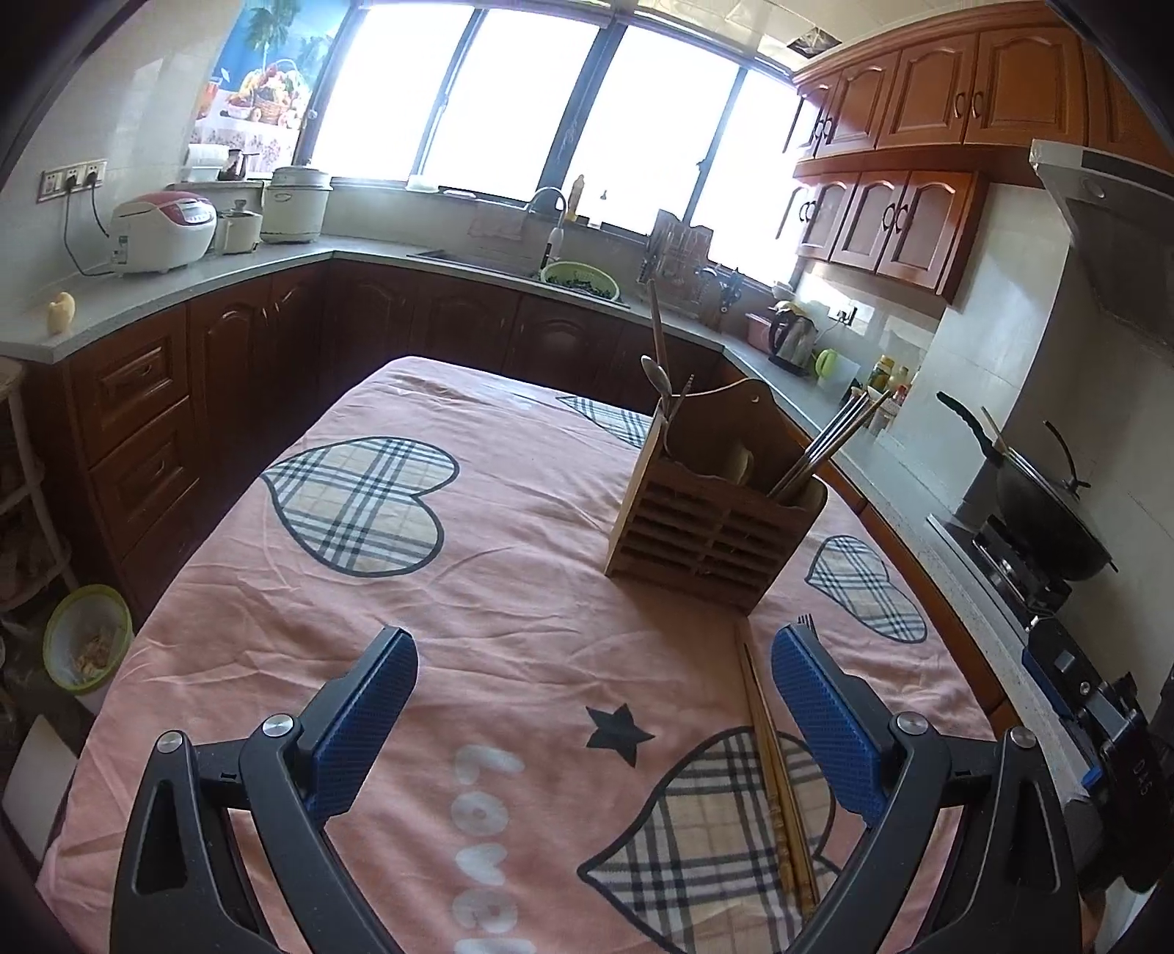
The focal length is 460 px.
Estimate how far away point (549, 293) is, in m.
1.391
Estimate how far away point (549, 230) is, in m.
1.734
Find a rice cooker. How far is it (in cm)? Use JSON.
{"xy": [299, 190], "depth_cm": 109.4}
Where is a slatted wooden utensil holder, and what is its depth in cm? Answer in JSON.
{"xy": [695, 531], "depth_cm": 35.9}
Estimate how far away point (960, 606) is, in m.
0.477
